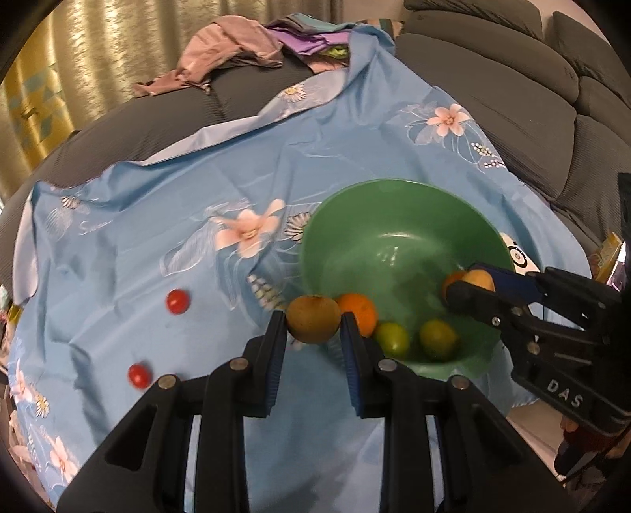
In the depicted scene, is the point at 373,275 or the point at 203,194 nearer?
the point at 373,275

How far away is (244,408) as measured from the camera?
6.4 centimetres

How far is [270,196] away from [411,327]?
10.29 inches

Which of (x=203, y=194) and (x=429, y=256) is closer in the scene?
(x=429, y=256)

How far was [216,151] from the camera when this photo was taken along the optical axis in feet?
1.55

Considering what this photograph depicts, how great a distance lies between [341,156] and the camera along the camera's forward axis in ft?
1.43

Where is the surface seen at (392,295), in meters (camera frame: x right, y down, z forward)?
(0.080, 0.039, 0.247)

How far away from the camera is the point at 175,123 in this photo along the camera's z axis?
15.96 inches

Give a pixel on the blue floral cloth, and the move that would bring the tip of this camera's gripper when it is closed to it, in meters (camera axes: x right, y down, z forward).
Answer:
(197,190), offset (-0.215, -0.158, 0.258)

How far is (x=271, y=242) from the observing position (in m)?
0.27

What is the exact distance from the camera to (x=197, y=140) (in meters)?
0.43

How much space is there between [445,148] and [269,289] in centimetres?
51.8

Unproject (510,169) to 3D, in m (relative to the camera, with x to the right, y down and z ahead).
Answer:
(0.527, -0.240, 0.467)

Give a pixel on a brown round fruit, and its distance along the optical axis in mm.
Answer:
(313, 319), 107 mm

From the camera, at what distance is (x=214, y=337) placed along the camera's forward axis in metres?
0.23

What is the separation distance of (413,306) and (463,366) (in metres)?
0.11

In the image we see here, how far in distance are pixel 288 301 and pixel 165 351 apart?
0.16m

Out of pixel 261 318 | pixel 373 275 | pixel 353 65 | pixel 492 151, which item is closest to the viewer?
pixel 261 318

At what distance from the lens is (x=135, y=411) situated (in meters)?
0.05
